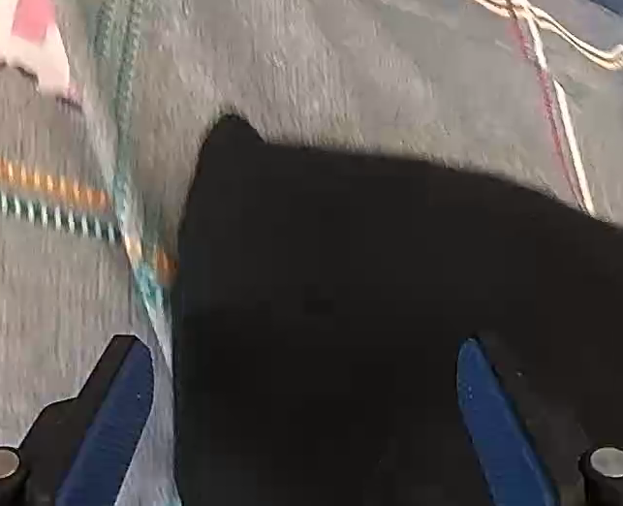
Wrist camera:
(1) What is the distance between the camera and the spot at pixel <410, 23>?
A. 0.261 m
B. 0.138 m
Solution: A
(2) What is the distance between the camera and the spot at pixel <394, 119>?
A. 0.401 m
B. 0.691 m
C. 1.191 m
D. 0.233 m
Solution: D
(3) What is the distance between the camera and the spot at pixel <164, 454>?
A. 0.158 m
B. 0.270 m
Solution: A
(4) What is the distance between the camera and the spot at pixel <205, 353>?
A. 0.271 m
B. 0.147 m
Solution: B
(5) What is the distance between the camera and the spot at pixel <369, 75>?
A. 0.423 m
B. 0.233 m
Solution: B
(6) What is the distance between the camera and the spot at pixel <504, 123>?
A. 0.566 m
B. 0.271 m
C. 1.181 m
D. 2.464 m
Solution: B
